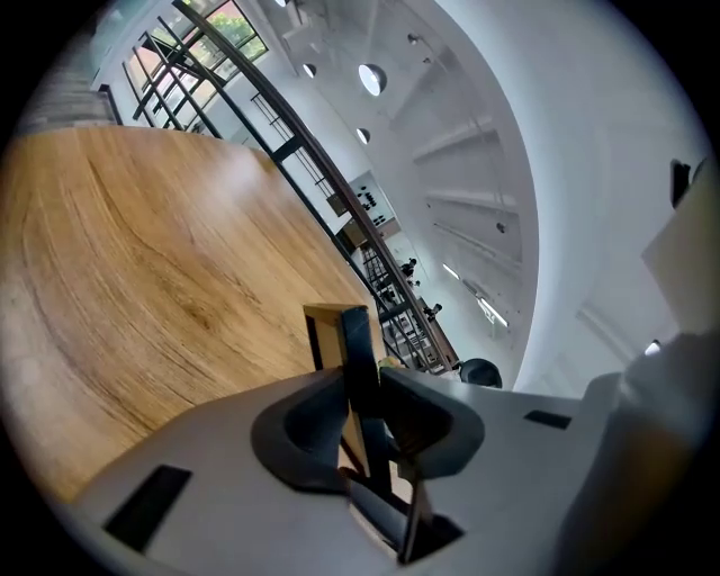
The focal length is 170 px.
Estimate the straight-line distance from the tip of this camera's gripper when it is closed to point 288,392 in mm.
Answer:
61

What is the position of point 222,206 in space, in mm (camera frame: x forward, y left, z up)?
(262, 274, 159)

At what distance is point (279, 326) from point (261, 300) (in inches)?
2.16

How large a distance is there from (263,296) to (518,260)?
4.362m

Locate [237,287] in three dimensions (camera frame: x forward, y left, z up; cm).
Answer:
(23.3, 19.2, -0.2)

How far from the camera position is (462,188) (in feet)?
11.070

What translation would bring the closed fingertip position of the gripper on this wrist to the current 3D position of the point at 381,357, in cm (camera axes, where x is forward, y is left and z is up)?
(55.2, -7.9, -23.7)

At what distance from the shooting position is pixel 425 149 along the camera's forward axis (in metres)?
3.575

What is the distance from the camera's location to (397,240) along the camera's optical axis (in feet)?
19.297

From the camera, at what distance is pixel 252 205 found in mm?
362

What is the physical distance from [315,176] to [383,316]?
5526mm

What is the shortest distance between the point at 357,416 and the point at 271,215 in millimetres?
503

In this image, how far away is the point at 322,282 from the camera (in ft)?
1.717

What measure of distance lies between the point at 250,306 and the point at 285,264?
166mm

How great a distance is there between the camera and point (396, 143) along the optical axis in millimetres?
4120

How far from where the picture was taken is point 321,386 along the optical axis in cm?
7.4

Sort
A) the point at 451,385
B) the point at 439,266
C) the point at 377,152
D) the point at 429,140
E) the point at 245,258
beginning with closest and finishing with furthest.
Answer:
1. the point at 451,385
2. the point at 245,258
3. the point at 429,140
4. the point at 377,152
5. the point at 439,266

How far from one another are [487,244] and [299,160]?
5.839 metres

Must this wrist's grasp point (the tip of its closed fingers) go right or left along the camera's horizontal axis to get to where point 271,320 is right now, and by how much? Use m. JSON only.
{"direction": "left", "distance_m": 0.160}

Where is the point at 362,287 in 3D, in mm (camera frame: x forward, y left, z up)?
(969, -13, -5)

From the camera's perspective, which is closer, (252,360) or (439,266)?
(252,360)

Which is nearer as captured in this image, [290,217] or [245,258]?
[245,258]

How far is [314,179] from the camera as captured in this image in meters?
4.831

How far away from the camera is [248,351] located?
7.82 inches

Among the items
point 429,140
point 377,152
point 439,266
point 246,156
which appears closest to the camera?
point 246,156

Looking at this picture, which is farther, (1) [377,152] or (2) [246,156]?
(1) [377,152]

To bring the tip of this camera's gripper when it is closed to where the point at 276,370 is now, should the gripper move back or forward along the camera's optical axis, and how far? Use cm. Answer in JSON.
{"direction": "forward", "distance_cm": 11.4}
